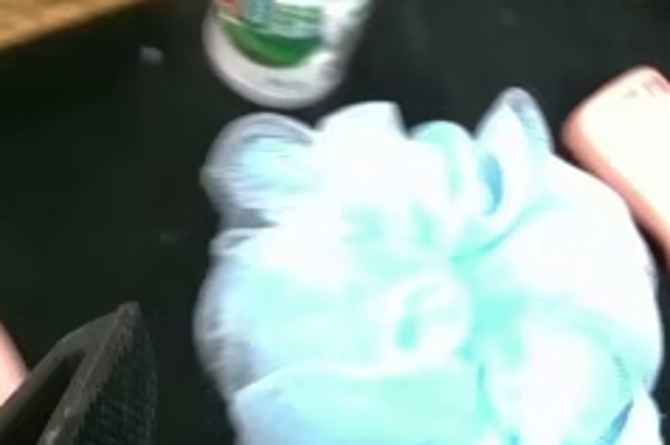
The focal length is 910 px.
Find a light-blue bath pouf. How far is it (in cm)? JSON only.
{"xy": [432, 330], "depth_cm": 23.0}
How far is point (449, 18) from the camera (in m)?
0.393
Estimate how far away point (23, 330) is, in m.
0.284
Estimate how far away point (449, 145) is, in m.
0.246
